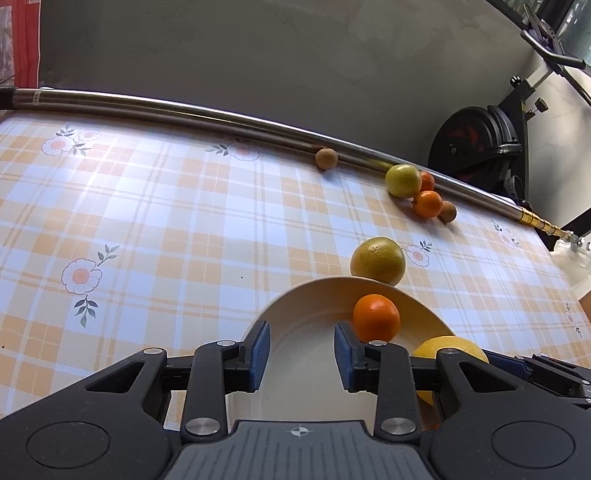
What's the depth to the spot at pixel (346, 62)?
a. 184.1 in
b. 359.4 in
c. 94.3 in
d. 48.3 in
d
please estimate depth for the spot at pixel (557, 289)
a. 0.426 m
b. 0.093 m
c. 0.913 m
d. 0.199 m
a
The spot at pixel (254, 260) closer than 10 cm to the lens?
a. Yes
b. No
b
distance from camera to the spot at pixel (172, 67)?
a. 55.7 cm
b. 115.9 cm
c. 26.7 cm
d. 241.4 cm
b
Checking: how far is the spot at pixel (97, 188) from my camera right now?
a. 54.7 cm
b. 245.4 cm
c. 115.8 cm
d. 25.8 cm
d
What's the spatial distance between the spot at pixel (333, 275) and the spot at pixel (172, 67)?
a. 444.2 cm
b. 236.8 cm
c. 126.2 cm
c
